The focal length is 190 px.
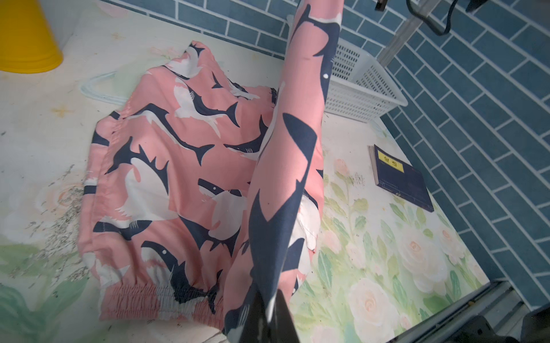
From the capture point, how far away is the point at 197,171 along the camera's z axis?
292 millimetres

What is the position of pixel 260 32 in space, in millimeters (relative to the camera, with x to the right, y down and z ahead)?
(-29, -411, 570)

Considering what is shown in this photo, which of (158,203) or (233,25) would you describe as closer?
(158,203)

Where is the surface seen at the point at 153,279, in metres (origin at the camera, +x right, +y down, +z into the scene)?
(-0.126, 0.101, 0.207)

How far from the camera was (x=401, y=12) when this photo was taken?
64.7 centimetres

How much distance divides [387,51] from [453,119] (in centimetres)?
33.7

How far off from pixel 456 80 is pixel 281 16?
537 mm

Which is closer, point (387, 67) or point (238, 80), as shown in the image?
point (238, 80)

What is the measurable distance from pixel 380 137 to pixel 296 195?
619 mm

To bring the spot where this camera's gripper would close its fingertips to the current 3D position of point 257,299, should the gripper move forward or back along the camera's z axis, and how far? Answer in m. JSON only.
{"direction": "back", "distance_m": 0.019}

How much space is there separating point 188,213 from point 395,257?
38.4 centimetres

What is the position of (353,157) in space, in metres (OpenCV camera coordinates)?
(0.208, -0.052, 0.481)

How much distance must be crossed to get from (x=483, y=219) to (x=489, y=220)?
1.2 centimetres

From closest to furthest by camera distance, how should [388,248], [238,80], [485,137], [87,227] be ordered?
1. [87,227]
2. [388,248]
3. [238,80]
4. [485,137]

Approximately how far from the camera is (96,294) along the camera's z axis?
0.620 feet

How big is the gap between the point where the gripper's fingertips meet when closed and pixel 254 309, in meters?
0.024

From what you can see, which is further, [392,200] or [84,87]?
[392,200]

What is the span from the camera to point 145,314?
0.626ft

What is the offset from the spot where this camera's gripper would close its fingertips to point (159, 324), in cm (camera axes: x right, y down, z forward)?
(-11.3, 8.8, 10.1)

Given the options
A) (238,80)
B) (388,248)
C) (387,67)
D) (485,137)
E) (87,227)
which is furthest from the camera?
(387,67)

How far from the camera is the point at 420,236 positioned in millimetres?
436

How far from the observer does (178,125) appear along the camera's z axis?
0.309 meters

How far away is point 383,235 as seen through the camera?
38.7cm

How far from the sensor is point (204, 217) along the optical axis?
255 mm

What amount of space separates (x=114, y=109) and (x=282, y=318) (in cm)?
36.4

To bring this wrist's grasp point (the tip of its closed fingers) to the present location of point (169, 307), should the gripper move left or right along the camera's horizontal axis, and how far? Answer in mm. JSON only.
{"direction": "left", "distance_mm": 106}

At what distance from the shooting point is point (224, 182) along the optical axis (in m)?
0.301
